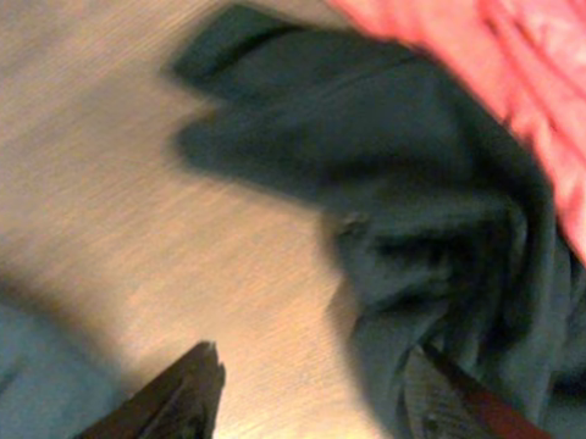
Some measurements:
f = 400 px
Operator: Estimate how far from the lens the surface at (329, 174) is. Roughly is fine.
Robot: about 23cm
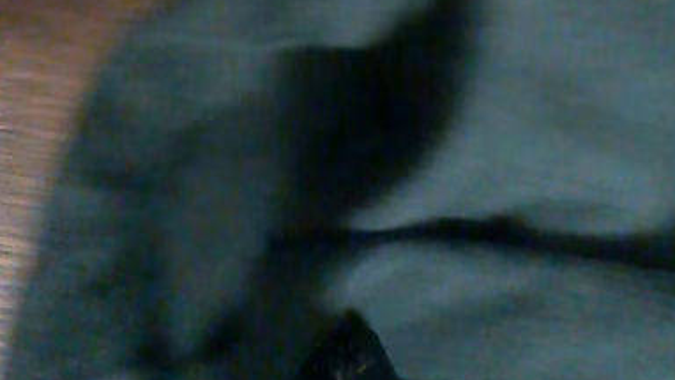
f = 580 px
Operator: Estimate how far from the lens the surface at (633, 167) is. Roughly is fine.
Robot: about 12cm
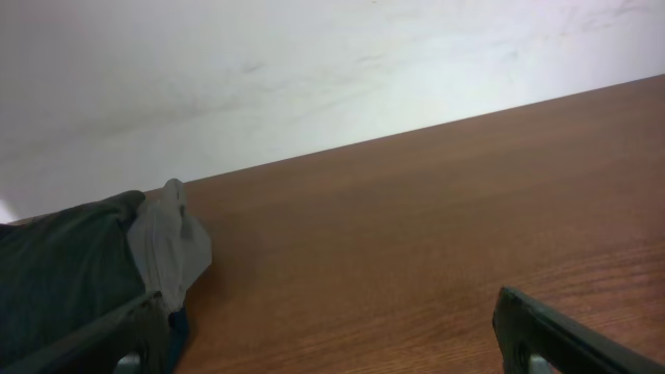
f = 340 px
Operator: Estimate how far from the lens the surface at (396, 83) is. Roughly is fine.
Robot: about 59cm
